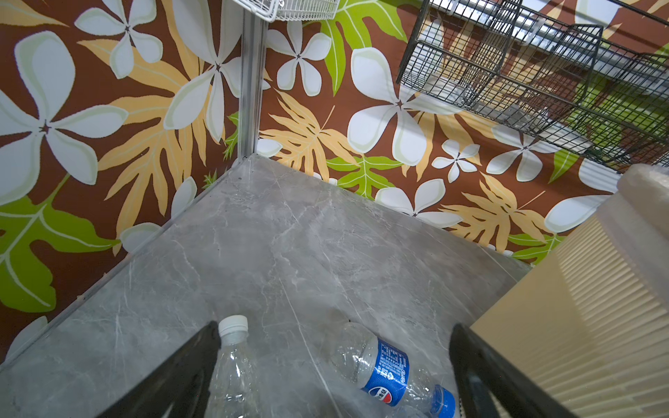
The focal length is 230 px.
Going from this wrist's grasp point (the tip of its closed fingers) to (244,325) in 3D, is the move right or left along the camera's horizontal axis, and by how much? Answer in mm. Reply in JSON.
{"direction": "left", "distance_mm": 105}

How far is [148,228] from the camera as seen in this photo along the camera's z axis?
39.4 centimetres

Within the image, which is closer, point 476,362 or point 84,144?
point 476,362

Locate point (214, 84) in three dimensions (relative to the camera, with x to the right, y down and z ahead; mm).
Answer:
(-218, -210, 431)

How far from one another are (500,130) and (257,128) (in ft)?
1.80

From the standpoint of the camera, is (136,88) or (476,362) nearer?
(476,362)

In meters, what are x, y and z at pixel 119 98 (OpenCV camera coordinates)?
(-0.249, -0.118, 0.273)

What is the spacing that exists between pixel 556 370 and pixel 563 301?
6.0 cm

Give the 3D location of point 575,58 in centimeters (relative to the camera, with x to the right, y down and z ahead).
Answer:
(38.6, -22.0, 37.2)

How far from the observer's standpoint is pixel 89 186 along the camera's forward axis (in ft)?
0.90

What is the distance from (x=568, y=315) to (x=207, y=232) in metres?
0.47

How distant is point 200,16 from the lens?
0.34 meters

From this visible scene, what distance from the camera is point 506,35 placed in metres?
0.38

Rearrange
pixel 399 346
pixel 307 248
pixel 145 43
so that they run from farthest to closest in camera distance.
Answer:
1. pixel 307 248
2. pixel 399 346
3. pixel 145 43

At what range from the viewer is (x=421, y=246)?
0.53m

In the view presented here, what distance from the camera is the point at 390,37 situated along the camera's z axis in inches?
17.15

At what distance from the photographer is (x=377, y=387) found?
0.27 m

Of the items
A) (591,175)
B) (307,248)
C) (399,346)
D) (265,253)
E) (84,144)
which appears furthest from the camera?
(591,175)

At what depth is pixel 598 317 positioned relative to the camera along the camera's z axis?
7.74 inches

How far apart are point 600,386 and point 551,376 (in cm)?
4.1

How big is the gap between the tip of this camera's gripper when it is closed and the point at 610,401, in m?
0.24

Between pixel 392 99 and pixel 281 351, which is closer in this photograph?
pixel 281 351

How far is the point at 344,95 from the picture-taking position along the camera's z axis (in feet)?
1.68

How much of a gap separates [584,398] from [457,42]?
47.5 centimetres

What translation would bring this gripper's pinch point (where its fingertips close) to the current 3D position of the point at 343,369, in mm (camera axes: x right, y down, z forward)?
(13, 127, 179)

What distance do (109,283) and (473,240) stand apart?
0.75 meters

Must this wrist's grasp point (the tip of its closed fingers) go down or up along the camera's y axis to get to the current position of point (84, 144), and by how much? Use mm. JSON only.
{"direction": "up", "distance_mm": 114}
